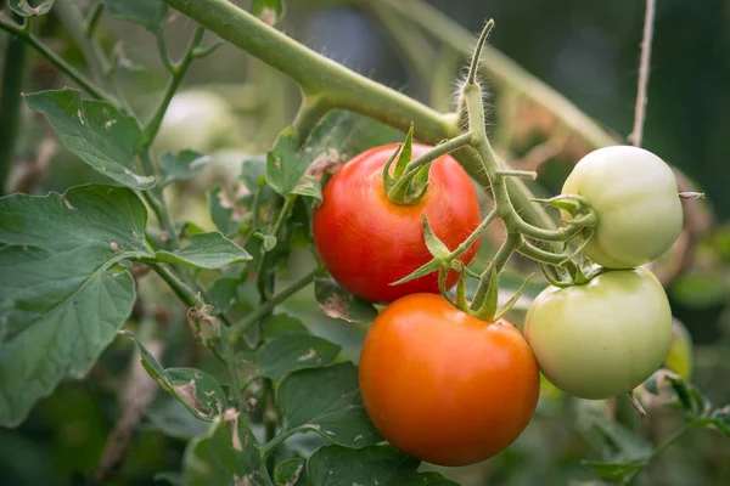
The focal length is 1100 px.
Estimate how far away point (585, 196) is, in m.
0.399
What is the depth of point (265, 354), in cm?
44.0
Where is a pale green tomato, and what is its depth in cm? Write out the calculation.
Location: (601, 333)
Edge pixels: (534, 354), (670, 311)
Apparent span = √((670 − 534)² + (354 − 311)²) = 143 px
True span ≈ 5.1 cm
Depth = focal length × true span / apparent span = 1100 × 5.1 / 143 = 39.2 cm
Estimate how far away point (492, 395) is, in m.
0.394
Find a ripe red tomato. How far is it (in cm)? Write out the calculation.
Location: (447, 380)
Edge pixels: (365, 338), (527, 423)
Apparent span = √((527 − 365)² + (423 − 338)²) = 183 px
True span ≈ 6.6 cm
Depth = focal length × true span / apparent span = 1100 × 6.6 / 183 = 39.7 cm
